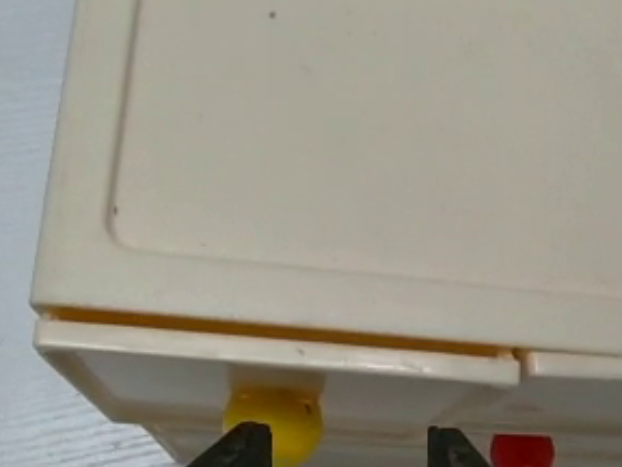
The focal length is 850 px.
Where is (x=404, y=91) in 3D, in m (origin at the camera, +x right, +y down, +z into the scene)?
(0.016, -0.023, 0.146)

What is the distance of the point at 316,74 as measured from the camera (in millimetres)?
146

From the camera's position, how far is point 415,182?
141 millimetres

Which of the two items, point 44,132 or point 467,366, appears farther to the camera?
point 44,132

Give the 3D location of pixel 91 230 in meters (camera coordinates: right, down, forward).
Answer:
(-0.034, 0.000, 0.136)

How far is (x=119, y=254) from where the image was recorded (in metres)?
0.14

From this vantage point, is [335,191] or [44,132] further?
[44,132]

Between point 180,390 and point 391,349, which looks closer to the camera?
point 391,349

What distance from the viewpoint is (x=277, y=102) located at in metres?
0.14

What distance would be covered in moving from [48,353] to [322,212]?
4.9 centimetres

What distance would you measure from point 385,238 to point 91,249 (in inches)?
1.81

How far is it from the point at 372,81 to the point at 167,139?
3.5 cm

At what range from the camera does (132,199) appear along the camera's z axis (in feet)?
0.45

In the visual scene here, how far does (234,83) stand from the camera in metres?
0.14

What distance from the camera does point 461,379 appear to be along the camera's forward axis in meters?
0.13

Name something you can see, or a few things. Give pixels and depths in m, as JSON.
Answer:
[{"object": "chest", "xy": [525, 83], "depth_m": 0.148}, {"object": "yellow knob", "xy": [277, 420], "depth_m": 0.154}]

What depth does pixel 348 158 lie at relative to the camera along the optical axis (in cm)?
14.1

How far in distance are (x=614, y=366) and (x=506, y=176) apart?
0.04 meters
